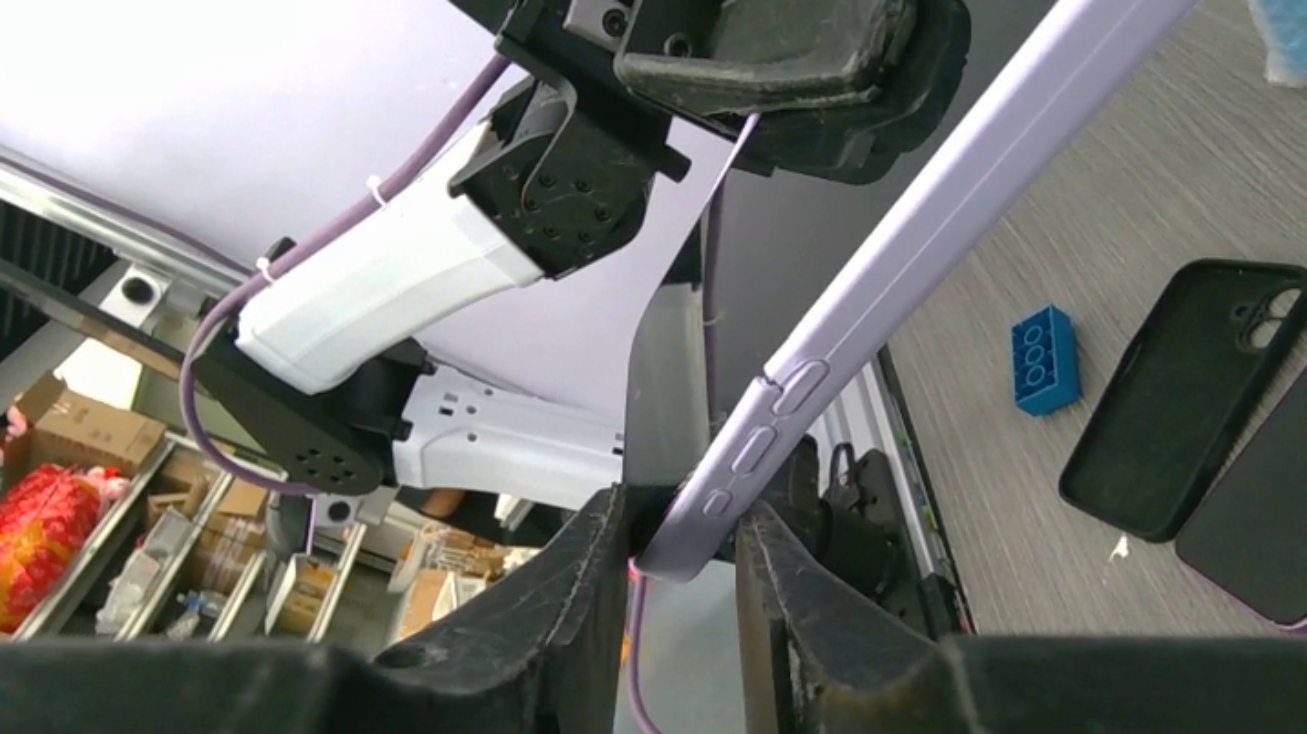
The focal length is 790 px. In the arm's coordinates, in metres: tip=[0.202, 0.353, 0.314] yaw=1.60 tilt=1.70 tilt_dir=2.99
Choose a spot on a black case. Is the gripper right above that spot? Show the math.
Black case: at (1194, 375)
Spot straight below the gripper: (680, 508)
Error right in the picture ≈ 0.050 m
Error up in the picture ≈ 0.226 m
Picture right, in the arm's axes = (cos(yaw), sin(yaw)) = (cos(1.60), sin(1.60)) = (-0.029, 1.000)
Picture up, in the arm's axes = (-sin(yaw), cos(yaw)) = (-1.000, -0.029)
Move = error right × picture right + error up × picture up = 0.050 × (-0.029, 1.000) + 0.226 × (-1.000, -0.029) = (-0.227, 0.043) m
Goal = tip + move = (0.202, 0.353) + (-0.227, 0.043) = (-0.025, 0.396) m
Distance to move = √((-0.227)² + 0.043²) = 0.231 m
Lined up (within 0.02 m)? 0.231 ≥ 0.02, so no
